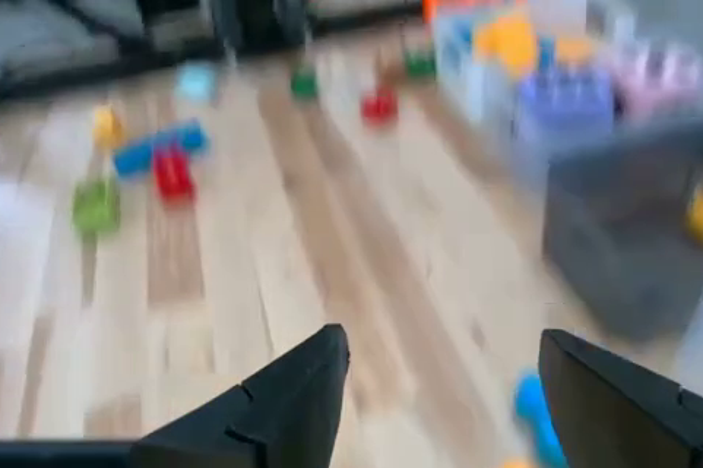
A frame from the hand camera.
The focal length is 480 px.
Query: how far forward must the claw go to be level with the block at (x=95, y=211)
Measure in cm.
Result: 32.6 cm
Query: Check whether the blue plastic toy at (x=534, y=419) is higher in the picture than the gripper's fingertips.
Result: No
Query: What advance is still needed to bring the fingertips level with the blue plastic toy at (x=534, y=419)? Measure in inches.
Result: 5.7 in
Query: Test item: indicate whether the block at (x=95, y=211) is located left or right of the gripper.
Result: Left
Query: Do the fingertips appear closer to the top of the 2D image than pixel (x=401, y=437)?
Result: Yes
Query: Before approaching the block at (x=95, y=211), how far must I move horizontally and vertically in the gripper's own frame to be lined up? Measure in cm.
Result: Left by 28.9 cm / down by 5.0 cm
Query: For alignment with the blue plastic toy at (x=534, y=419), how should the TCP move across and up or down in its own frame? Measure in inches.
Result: Right by 2.8 in / down by 5.3 in
